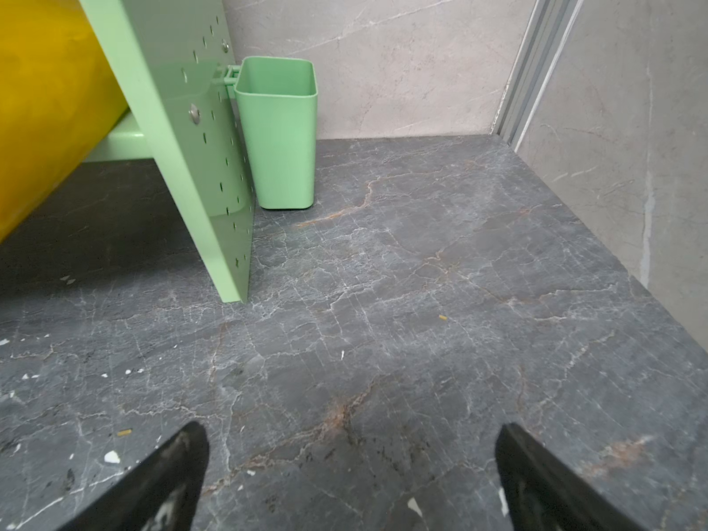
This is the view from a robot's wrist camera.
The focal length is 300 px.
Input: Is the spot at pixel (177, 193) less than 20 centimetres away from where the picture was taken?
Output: yes
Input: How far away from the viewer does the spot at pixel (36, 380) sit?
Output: About 18.4 centimetres.
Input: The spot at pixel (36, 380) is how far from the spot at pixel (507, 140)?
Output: Looks like 55.9 centimetres.
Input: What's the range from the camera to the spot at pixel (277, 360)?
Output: Roughly 19.8 centimetres from the viewpoint.
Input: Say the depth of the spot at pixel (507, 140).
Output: About 44.9 centimetres.
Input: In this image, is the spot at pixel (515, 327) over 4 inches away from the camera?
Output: yes
